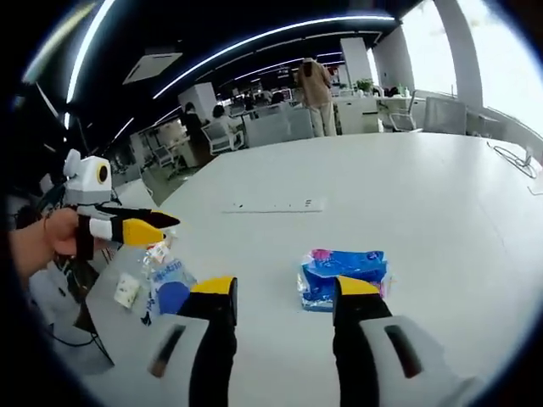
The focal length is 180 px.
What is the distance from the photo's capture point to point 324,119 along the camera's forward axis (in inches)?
95.54

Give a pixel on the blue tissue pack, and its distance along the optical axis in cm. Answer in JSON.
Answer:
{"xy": [347, 262], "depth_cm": 27.3}

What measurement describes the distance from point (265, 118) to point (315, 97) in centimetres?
155.1

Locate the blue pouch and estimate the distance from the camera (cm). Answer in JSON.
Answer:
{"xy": [168, 288], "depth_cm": 28.1}

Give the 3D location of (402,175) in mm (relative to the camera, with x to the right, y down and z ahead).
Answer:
(365, -69, 447)

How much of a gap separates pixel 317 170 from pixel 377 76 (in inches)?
222.10

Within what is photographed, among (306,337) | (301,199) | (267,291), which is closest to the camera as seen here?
(306,337)

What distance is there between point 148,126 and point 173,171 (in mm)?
1843

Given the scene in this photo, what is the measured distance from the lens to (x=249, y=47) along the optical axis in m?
3.490

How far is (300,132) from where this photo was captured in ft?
3.475

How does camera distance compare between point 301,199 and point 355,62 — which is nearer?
point 301,199

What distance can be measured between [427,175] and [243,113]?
351.0 cm

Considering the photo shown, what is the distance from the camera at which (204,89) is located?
14.302 feet

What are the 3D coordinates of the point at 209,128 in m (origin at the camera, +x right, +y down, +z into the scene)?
(-1.240, -1.204, 2.759)

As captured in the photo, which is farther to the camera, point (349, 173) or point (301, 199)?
point (349, 173)

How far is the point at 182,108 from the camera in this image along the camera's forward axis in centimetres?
435.0

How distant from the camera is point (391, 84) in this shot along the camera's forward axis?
3.579 metres

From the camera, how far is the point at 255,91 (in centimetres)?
315.4

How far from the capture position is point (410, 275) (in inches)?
8.48
